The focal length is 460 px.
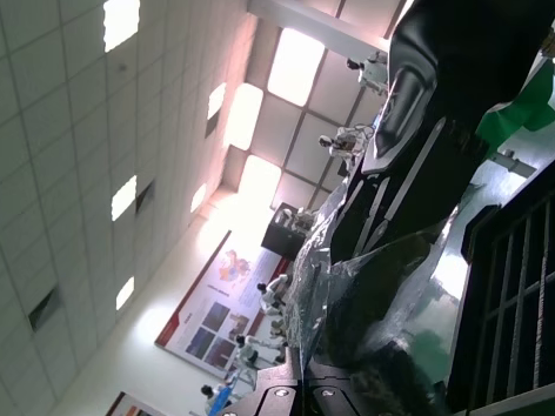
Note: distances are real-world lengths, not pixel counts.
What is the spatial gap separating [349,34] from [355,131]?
158.2 cm

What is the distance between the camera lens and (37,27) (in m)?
3.585

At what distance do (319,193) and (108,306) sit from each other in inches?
178.94

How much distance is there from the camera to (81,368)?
7802 millimetres

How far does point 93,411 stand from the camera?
7616 millimetres

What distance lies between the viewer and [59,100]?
4.225 meters

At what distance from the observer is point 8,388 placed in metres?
5.850

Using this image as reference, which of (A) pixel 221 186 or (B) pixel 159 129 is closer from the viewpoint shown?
(B) pixel 159 129

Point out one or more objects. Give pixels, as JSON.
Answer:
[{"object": "bag", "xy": [367, 289]}]

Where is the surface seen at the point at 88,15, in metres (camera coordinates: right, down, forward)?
(-1.694, -1.727, 4.076)

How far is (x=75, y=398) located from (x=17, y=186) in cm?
490.5

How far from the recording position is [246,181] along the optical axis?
10.094 m

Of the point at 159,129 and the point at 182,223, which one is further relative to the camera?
the point at 182,223

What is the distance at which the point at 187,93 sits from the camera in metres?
6.772

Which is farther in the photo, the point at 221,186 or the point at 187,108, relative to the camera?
the point at 221,186

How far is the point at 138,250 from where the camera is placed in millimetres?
7823

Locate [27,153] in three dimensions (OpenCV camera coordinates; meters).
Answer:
(-2.270, -0.498, 4.171)

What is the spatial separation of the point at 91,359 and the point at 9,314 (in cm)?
329.9
